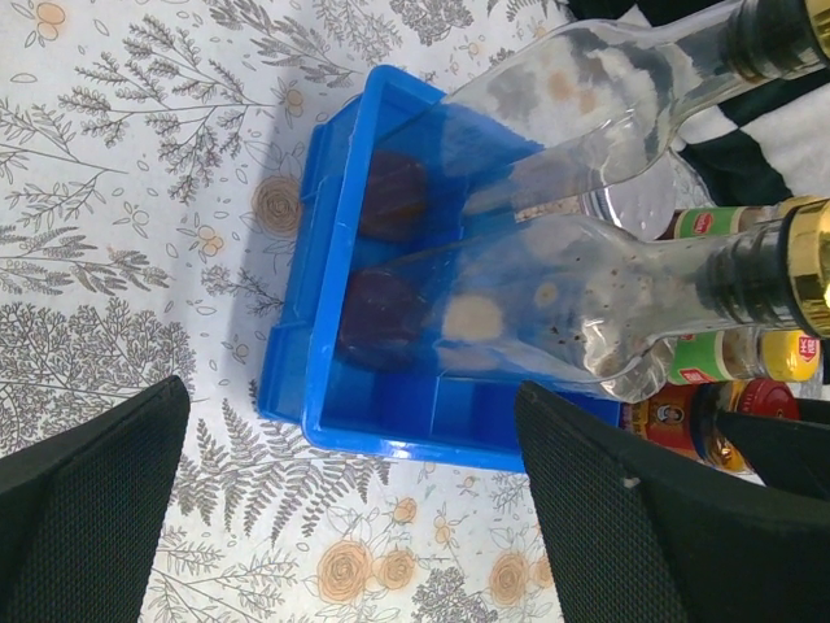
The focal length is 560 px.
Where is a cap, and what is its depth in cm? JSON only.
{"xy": [791, 349], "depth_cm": 26.2}
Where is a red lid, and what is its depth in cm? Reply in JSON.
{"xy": [768, 399], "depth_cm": 36.4}
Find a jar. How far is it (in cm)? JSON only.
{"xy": [672, 418], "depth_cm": 38.3}
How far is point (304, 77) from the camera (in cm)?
36.0
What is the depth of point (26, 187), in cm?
28.3
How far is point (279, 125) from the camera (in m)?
0.351
